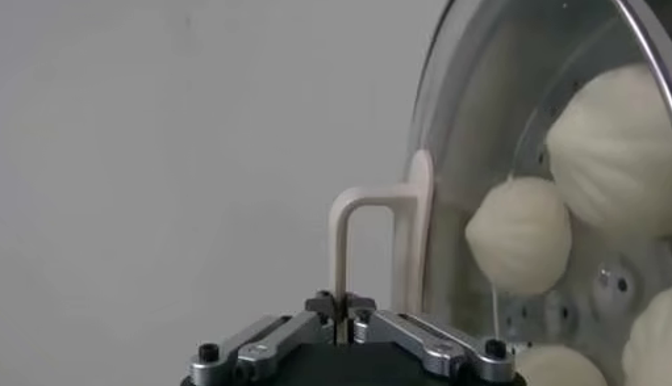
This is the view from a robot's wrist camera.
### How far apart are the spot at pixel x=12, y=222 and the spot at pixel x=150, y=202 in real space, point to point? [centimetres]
18 cm

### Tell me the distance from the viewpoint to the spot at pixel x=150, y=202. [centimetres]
51 cm

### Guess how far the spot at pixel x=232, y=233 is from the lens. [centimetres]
52 cm

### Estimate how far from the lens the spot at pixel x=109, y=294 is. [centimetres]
53 cm

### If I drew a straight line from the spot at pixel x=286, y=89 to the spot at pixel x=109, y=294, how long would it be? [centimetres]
34 cm

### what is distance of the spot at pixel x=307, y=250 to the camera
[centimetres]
53 cm

